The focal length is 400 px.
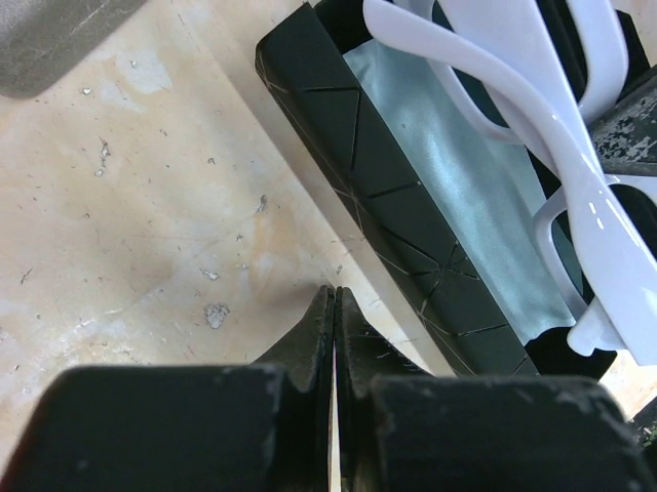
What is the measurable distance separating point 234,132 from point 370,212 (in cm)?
5.6

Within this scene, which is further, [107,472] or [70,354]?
[70,354]

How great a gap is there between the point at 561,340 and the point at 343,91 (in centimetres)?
13.5

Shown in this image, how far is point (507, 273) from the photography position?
162 mm

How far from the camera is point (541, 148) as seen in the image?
10.5 cm

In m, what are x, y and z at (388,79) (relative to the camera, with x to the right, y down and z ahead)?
(0.019, -0.059, 0.140)

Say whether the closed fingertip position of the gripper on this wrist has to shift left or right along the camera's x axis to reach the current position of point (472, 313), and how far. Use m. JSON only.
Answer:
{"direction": "right", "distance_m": 0.046}

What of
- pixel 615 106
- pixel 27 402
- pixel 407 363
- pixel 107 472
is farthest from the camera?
pixel 27 402

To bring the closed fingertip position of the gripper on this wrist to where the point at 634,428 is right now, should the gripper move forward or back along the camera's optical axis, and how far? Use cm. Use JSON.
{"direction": "forward", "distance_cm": 5.0}

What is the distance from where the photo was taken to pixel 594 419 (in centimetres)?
3.1

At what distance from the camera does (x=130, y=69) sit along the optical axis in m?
0.13

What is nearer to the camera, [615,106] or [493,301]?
[615,106]

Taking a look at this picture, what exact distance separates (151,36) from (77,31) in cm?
2.3

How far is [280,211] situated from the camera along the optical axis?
0.15m

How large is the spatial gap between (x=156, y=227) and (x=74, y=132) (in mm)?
39

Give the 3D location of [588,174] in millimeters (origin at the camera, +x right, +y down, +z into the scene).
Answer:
(64, -18, 100)

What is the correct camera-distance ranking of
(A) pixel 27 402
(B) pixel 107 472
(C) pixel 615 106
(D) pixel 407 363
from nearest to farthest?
(B) pixel 107 472, (D) pixel 407 363, (C) pixel 615 106, (A) pixel 27 402

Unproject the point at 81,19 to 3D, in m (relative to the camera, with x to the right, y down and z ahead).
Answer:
(-0.071, -0.064, 0.111)

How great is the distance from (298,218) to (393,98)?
0.179ft

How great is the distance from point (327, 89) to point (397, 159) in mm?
29

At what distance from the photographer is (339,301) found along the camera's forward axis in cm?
13.0

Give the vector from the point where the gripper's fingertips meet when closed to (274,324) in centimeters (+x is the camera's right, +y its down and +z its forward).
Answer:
(-2.3, 1.0, 0.0)

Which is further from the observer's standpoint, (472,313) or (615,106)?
(472,313)

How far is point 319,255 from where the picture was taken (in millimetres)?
151

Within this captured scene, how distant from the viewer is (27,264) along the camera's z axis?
12.9 cm

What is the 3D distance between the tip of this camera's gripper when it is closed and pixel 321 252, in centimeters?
1.8

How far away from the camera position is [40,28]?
0.333 feet
